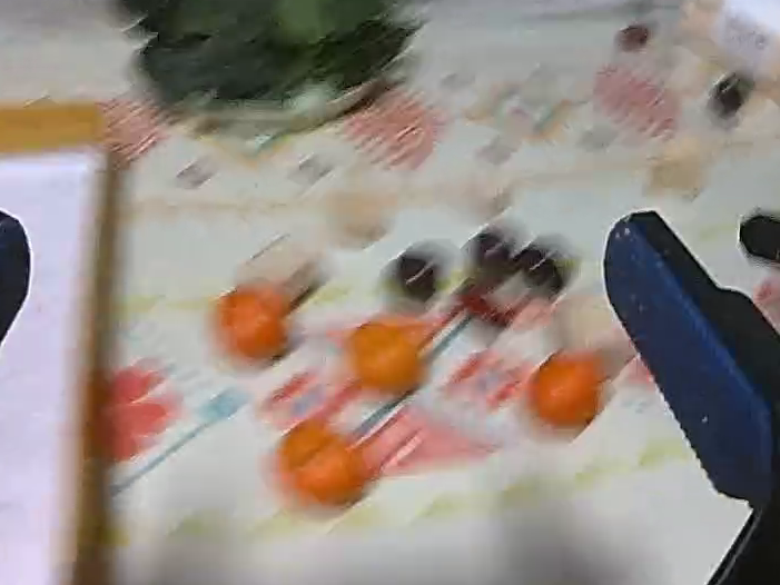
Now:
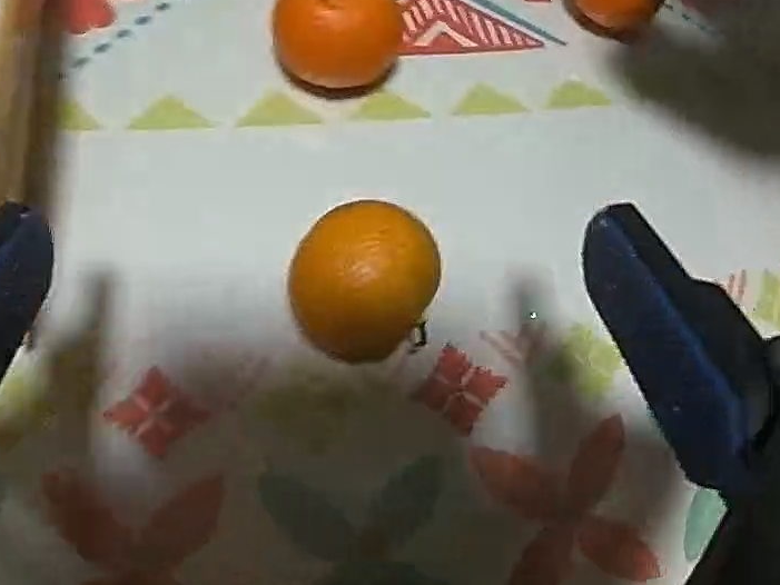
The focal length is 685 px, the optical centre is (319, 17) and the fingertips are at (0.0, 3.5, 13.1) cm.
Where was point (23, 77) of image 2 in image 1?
[80, 501]
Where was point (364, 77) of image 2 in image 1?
[342, 507]
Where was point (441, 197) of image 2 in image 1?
out of view
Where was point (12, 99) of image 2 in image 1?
[73, 520]
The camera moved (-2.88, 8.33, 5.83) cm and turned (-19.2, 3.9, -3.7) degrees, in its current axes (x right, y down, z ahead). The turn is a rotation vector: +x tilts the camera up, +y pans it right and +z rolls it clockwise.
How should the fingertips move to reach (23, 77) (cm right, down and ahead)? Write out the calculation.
Match in image 1: (80, 501)
Lens distortion: too large to triangulate
Depth by eye ≈ 15.9 cm
Right of the camera ≈ -7.4 cm
Down from the camera ≈ 1.5 cm
Offset = (right, down, depth) - fingertips = (-7.4, 1.5, 15.9) - (0.0, 3.5, 13.1) = (-7.4, -2.0, 2.8) cm
Between the fingers? no
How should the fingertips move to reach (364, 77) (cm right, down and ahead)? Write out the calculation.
Match in image 1: (342, 507)
Lens distortion: too large to triangulate
Depth by eye ≈ 18.6 cm
Right of the camera = (x - centre x) * depth / focal length = (364 - 319) * 18.6 / 685 = 1.2 cm
Down from the camera = (y - centre y) * depth / focal length = (77 - 17) * 18.6 / 685 = 1.6 cm
Offset = (right, down, depth) - fingertips = (1.2, 1.6, 18.6) - (0.0, 3.5, 13.1) = (1.2, -1.9, 5.5) cm
Between the fingers? no
